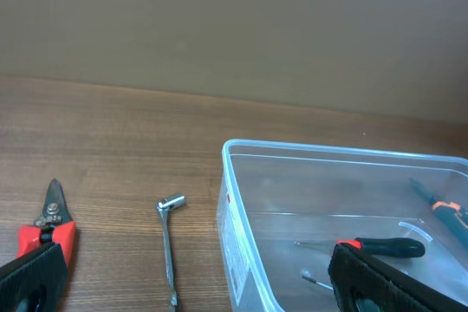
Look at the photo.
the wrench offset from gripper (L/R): 0.028 m to the left
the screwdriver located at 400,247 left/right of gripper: right
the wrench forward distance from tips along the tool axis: 0.201 m
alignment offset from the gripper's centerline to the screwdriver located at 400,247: 0.225 m to the right, then 0.155 m down
